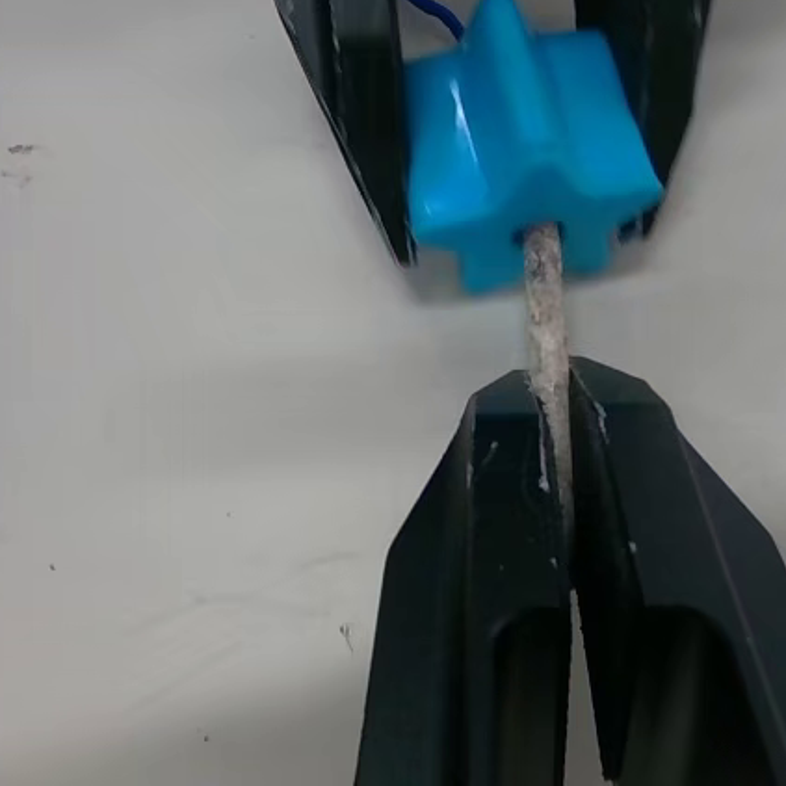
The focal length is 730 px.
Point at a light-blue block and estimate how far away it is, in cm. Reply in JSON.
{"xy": [523, 127], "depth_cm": 9.6}
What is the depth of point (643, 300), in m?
0.116
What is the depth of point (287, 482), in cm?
10.5
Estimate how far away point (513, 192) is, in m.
0.098
